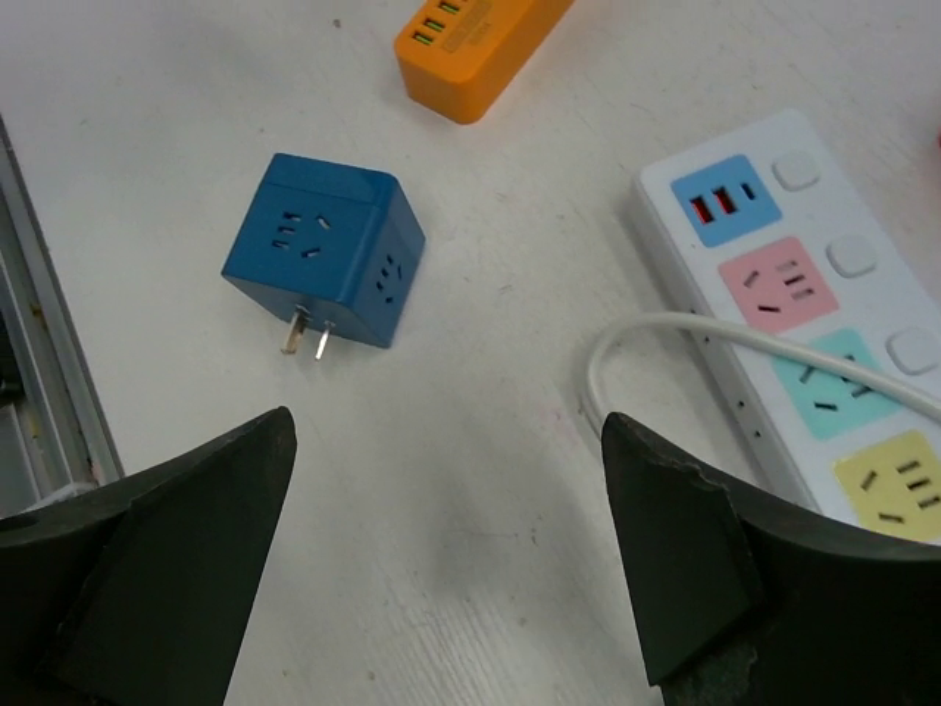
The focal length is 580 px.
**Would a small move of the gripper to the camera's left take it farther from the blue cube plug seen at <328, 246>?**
No

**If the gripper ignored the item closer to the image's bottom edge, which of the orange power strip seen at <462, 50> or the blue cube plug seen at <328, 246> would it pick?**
The orange power strip

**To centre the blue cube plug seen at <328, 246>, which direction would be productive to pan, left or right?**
Left

